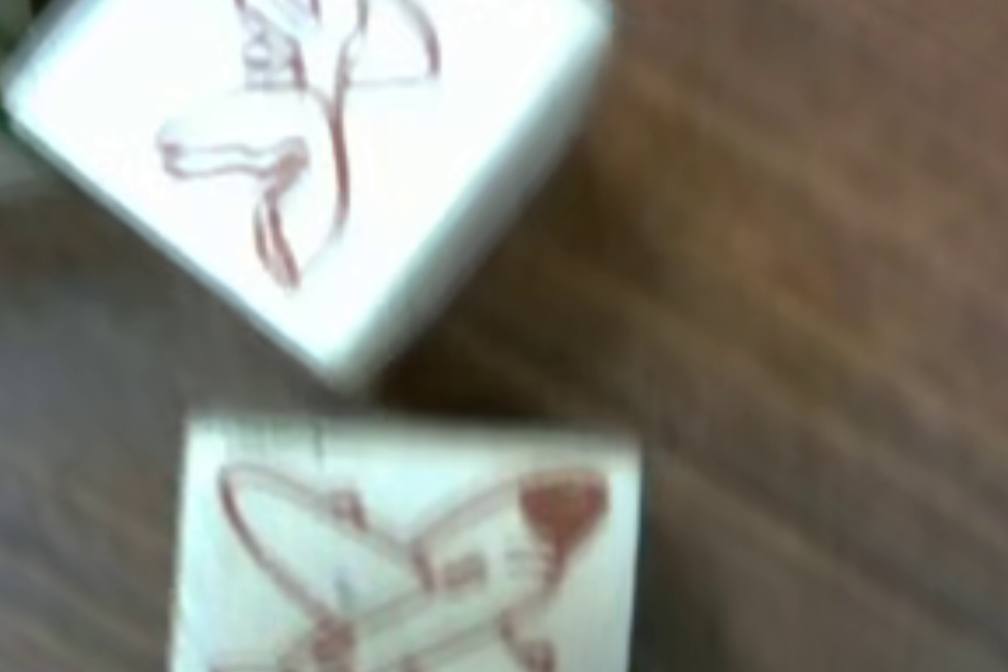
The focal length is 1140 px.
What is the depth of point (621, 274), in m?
0.10
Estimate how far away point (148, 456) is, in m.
0.11
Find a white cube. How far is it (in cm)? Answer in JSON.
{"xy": [302, 61], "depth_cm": 7.4}
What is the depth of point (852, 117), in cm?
10.3
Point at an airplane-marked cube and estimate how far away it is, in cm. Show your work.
Location: (397, 642)
Endpoints: (171, 636), (632, 669)
Span in pixels = sqrt((632 - 171)^2 + (669 - 636)^2) = 462 px
Real span ≈ 3.2 cm
Distance from the camera = focal length * real span / span in pixels = 1140 * 3.2 / 462 = 7.9 cm
